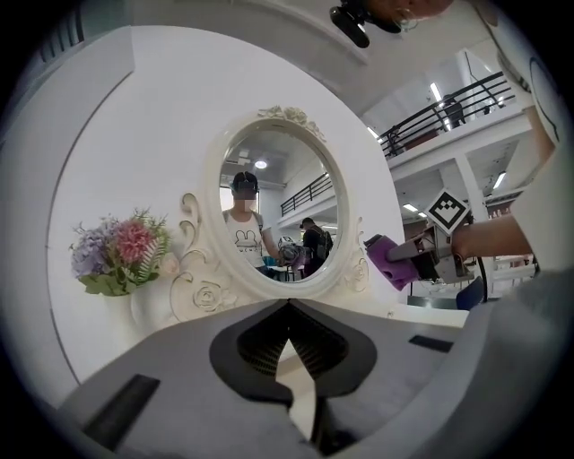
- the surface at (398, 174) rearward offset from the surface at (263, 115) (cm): 193.7
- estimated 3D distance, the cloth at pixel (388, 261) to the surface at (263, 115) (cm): 58.3
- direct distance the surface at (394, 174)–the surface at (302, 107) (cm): 306.4
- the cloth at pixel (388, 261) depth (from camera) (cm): 25.4
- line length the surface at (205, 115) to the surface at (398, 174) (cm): 344.8
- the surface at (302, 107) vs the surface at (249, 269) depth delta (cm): 20.6
